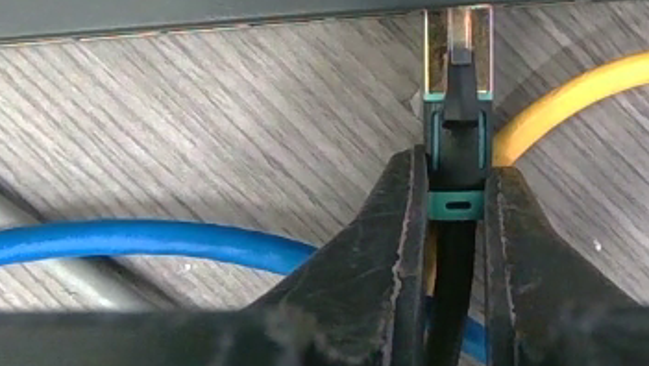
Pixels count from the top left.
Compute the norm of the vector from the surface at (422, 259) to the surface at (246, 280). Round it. 5 centimeters
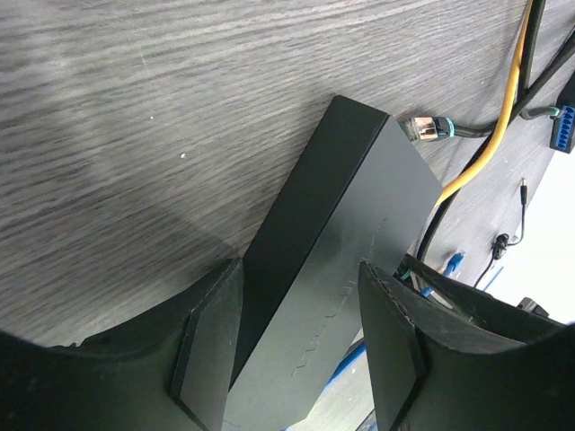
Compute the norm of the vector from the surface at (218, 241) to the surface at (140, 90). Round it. 6 centimeters
